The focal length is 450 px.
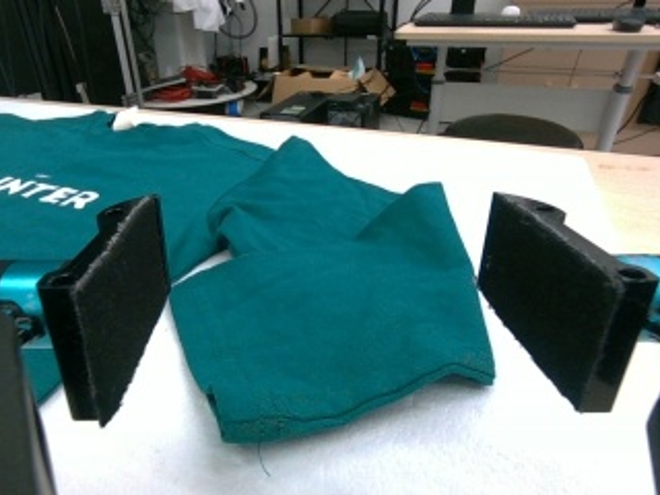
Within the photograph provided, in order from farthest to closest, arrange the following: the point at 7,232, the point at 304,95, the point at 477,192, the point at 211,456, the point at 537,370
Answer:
the point at 304,95 > the point at 477,192 > the point at 7,232 > the point at 537,370 > the point at 211,456

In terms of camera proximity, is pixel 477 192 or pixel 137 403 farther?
pixel 477 192

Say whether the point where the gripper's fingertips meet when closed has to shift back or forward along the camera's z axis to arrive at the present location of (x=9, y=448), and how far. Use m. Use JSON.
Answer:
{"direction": "back", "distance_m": 0.067}

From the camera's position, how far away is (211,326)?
0.20 metres

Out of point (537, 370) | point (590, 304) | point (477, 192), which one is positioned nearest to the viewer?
point (590, 304)

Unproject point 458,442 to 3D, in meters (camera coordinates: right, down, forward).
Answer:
(0.042, 0.064, 0.151)

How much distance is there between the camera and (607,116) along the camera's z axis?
147.7 centimetres

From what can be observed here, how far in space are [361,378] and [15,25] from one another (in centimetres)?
196.7

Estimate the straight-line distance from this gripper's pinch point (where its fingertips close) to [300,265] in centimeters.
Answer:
12.3

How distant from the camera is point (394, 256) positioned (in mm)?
243

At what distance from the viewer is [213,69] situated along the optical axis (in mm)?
2612

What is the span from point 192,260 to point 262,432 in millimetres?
123

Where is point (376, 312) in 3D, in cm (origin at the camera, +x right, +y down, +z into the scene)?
(2.0, 2.9, 20.2)

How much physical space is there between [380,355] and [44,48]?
2025mm

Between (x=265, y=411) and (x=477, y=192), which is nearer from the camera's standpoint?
(x=265, y=411)

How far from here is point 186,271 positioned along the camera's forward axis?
23.4 centimetres

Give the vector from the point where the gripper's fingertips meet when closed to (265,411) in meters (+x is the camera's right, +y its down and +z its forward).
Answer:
(-0.019, 0.045, 0.032)

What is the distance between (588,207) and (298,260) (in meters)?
0.20

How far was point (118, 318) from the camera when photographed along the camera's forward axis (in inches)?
3.25

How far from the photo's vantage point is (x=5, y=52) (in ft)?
4.92

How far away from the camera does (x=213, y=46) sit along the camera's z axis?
2716mm

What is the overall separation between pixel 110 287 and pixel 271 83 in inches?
104.47

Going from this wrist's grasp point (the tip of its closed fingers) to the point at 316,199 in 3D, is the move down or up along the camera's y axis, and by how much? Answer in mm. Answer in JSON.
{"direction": "up", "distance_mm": 40}

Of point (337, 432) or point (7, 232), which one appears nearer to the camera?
point (337, 432)

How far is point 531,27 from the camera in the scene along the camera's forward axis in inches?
51.02

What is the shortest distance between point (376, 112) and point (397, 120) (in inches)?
18.75

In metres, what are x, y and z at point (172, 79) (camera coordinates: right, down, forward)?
(-0.848, -0.903, 2.327)
